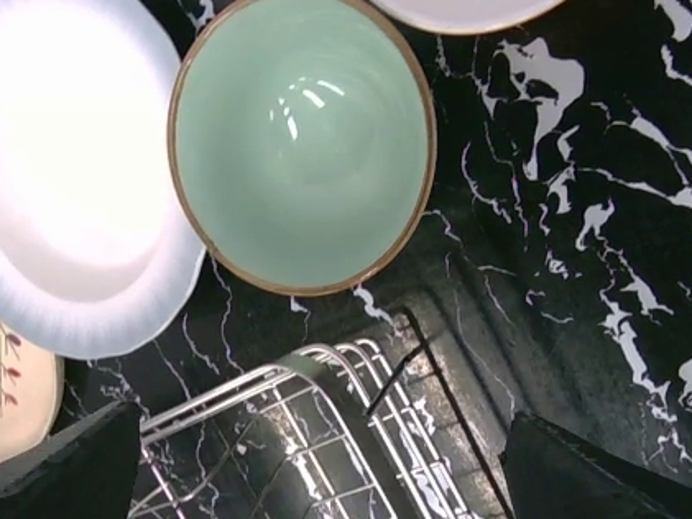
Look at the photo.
**Question:** To get my fingers lined up with the green bowl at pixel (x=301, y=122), which way and how far do I move sideways? Use a full sentence.
**Answer:** The side offset from the fingertips to the green bowl works out to 0.007 m left.

**Question:** What forward advance puts the fingertips level with the green bowl? Use a full sentence.
**Answer:** To be level with the green bowl, the gripper must still advance 0.168 m.

